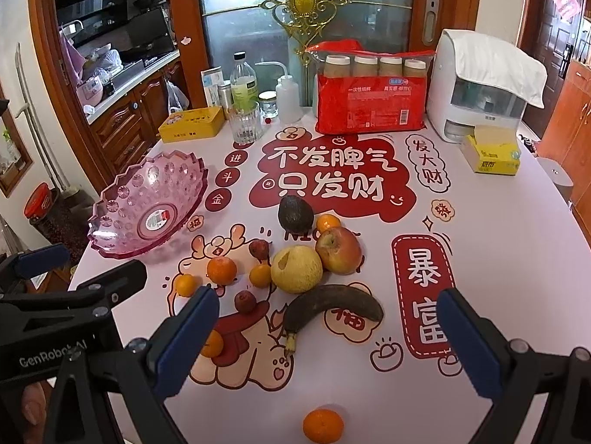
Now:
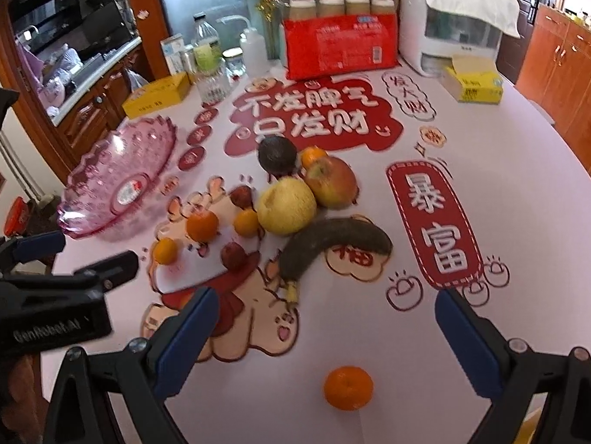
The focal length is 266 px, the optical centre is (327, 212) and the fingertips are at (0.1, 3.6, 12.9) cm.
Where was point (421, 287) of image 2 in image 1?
[401, 353]
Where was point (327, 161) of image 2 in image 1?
[338, 233]
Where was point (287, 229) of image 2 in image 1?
[295, 290]
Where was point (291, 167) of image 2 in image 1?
[306, 229]
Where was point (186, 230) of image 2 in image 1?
[207, 270]
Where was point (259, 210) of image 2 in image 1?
[273, 269]
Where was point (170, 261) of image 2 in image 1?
[189, 294]
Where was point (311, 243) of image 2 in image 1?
[313, 304]
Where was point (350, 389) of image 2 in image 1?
[323, 428]
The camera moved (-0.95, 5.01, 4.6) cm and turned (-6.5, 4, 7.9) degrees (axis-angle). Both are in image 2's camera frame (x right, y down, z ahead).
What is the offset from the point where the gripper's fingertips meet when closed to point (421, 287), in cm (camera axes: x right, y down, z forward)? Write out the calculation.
Same point in image 1: (401, 353)
Lens distortion: too large to triangulate
Depth ≈ 28.5 cm
Right of the camera ≈ 10.8 cm
Down from the camera ≈ 8.7 cm
From the fingertips = (right, down, depth) - fingertips = (10.8, 8.7, 28.5) - (0.1, 3.6, 12.9) = (10.7, 5.1, 15.6) cm
If I closed now, would that point be between the fingertips? no
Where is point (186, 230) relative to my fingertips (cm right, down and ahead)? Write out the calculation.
Same point in image 1: (207, 270)
Lens distortion: too large to triangulate
Depth ≈ 30.9 cm
Right of the camera ≈ -18.3 cm
Down from the camera ≈ 2.3 cm
From the fingertips = (right, down, depth) - fingertips = (-18.3, 2.3, 30.9) - (0.1, 3.6, 12.9) = (-18.4, -1.3, 18.0) cm
If I closed now, would that point be between the fingertips? no
